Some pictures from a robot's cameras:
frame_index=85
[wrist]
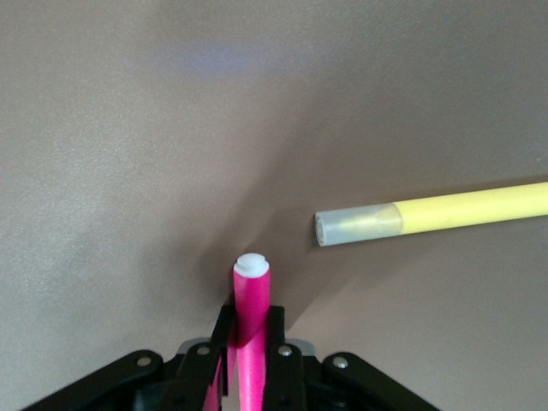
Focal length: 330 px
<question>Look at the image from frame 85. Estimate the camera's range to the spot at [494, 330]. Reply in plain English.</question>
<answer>Judging by eye, the spot at [494, 330] is 184 mm from the camera.</answer>
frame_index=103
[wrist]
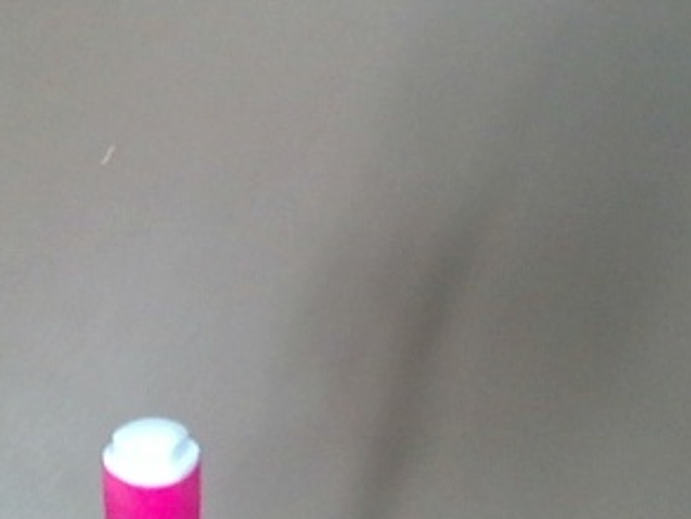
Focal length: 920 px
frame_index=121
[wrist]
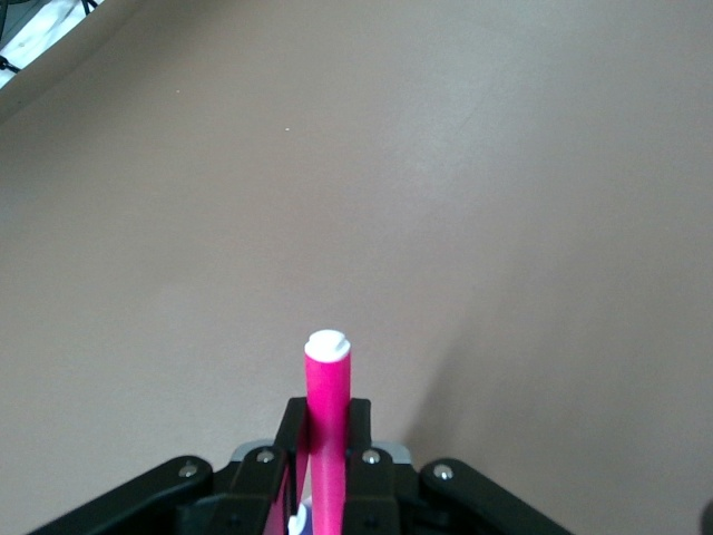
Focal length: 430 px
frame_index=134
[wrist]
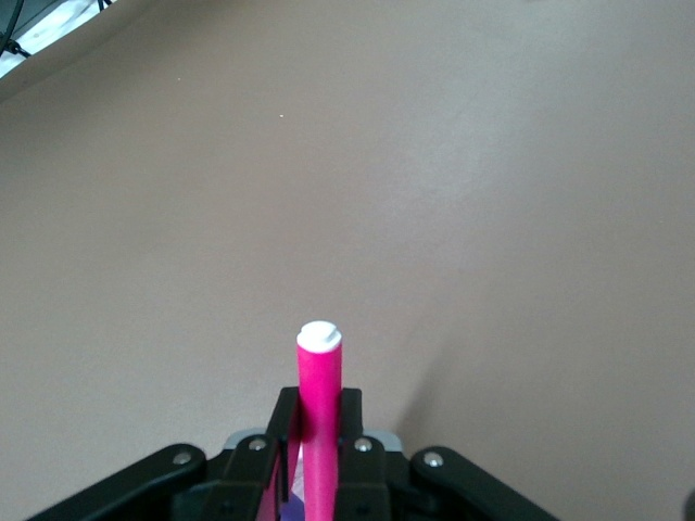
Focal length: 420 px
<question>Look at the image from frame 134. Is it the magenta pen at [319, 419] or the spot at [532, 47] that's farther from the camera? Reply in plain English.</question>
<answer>Between the spot at [532, 47] and the magenta pen at [319, 419], the one that lies farther from the camera is the spot at [532, 47].</answer>
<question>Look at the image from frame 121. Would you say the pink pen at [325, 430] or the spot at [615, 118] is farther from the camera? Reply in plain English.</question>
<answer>Between the spot at [615, 118] and the pink pen at [325, 430], the one that lies farther from the camera is the spot at [615, 118].</answer>
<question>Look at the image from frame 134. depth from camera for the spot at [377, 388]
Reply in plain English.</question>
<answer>The estimated depth of the spot at [377, 388] from the camera is 298 mm.</answer>
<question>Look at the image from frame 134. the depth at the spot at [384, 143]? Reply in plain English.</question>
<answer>The estimated depth of the spot at [384, 143] from the camera is 399 mm.</answer>
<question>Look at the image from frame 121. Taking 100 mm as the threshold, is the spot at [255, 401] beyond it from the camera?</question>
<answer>Yes.</answer>
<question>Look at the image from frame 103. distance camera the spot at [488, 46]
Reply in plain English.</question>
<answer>From the lens, the spot at [488, 46] is about 408 mm away.</answer>
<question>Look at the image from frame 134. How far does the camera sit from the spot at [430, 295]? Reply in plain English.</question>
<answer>Relative to the camera, the spot at [430, 295] sits at a depth of 327 mm.</answer>
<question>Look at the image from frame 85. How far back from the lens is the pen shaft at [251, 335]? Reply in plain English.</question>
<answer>The pen shaft at [251, 335] is at a depth of 148 mm.</answer>
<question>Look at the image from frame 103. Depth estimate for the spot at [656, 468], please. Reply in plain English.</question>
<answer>The distance between the lens and the spot at [656, 468] is 403 mm.</answer>
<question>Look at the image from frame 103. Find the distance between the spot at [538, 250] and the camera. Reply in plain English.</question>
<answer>The depth of the spot at [538, 250] is 404 mm.</answer>
